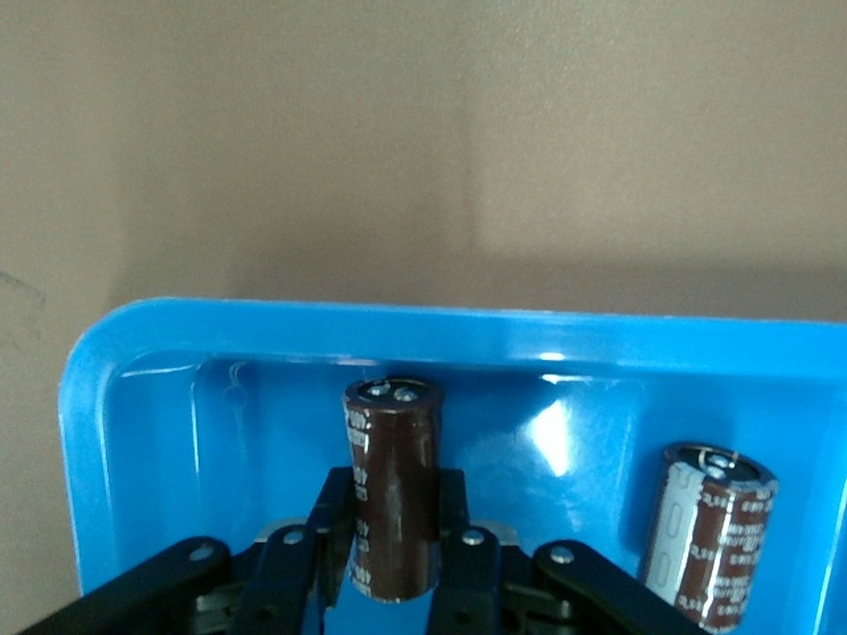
What is the direct line distance between the tray @ [201, 417] and the dark brown cylindrical capacitor @ [392, 413]?
Answer: 7.6 cm.
how long is the dark brown cylindrical capacitor @ [392, 413]
Answer: 6.4 cm.
What depth does the camera see the dark brown cylindrical capacitor @ [392, 413] at?
Answer: 13.5 cm.
how wide the dark brown cylindrical capacitor @ [392, 413] is?
Answer: 2.3 cm.
